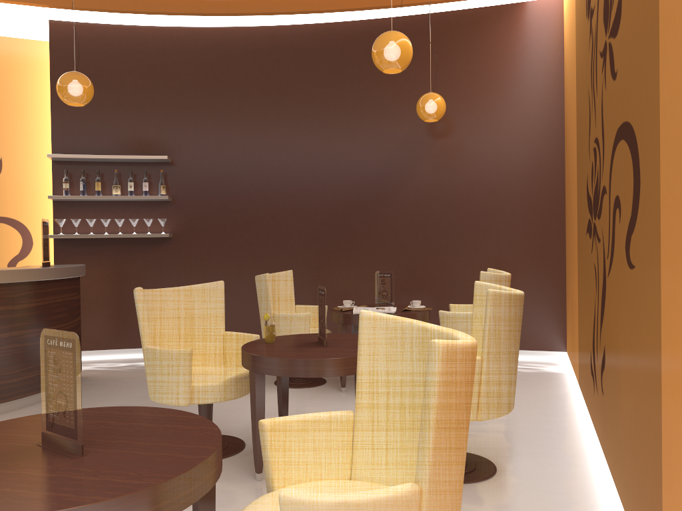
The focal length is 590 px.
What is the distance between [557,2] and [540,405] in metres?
4.18

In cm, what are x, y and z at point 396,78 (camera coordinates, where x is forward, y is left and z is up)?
(661, -62, 199)

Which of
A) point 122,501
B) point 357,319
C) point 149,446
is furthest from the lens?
point 357,319

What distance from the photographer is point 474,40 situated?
21.0 ft

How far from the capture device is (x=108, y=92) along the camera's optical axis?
6.70 m

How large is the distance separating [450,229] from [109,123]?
4.02 meters

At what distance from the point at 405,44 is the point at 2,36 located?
18.6ft

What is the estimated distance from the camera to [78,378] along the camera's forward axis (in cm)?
160

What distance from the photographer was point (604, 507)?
9.05 feet

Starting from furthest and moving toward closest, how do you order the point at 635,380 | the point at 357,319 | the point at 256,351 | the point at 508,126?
the point at 508,126, the point at 357,319, the point at 256,351, the point at 635,380

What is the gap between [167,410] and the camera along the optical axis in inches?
80.2

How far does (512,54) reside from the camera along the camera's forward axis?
629cm

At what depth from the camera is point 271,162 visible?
683 centimetres

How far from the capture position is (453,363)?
4.53 ft

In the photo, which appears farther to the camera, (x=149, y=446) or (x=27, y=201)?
(x=27, y=201)

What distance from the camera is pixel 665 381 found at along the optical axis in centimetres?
172

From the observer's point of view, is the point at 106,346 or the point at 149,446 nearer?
the point at 149,446

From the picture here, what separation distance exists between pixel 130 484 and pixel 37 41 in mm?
7297

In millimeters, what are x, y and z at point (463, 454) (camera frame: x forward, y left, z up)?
(1502, -311, -507)

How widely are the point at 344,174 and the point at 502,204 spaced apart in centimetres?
178

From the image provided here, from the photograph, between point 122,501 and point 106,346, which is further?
point 106,346

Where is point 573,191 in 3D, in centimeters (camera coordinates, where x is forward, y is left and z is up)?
(505, -199, 55)

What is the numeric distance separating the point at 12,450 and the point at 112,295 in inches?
211
